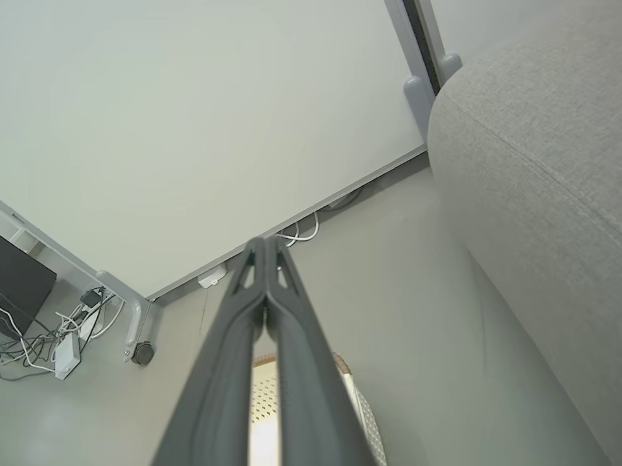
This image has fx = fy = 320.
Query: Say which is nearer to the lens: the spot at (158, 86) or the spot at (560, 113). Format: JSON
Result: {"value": "spot at (560, 113)"}
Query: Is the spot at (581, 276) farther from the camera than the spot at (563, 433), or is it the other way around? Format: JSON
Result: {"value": "spot at (563, 433)"}
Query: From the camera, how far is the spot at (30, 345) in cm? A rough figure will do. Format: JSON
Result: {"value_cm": 134}
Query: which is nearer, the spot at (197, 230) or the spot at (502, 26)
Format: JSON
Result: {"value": "spot at (502, 26)"}
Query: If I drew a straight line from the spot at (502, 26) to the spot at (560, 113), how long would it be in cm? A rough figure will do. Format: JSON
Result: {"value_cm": 52}
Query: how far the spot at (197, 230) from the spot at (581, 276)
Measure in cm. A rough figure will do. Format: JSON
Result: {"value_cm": 77}
